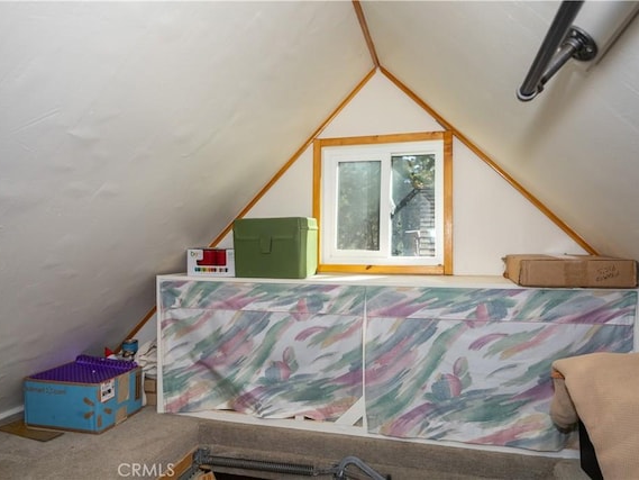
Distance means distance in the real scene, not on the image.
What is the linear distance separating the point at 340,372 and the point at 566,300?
1060 mm

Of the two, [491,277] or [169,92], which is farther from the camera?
[491,277]

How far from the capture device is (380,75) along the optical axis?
2.52 metres

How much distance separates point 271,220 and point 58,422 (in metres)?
1.47

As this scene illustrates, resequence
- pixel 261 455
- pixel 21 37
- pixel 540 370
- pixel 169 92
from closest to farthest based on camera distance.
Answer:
pixel 21 37, pixel 169 92, pixel 540 370, pixel 261 455

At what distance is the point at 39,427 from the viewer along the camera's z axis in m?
2.09

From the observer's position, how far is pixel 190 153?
1761 millimetres

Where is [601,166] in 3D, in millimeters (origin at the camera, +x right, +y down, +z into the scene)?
(897, -232, 1283)

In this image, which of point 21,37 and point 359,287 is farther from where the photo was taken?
point 359,287

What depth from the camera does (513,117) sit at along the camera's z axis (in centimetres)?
152

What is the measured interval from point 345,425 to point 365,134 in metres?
1.68

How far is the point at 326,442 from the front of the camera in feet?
6.59

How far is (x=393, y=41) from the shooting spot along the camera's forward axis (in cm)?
196

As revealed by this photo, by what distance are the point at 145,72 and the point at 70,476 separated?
162cm

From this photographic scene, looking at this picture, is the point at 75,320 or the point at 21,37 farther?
the point at 75,320

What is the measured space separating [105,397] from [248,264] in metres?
0.97

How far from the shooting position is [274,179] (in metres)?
2.68

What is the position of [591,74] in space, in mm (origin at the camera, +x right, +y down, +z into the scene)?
(648, -393, 961)

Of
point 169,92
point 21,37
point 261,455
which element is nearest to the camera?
point 21,37

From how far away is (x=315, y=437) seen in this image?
2.02 metres

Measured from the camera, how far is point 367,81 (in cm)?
255

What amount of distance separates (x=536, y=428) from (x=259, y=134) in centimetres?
188

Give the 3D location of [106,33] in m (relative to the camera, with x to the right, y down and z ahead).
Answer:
(-0.55, -0.54, 1.06)
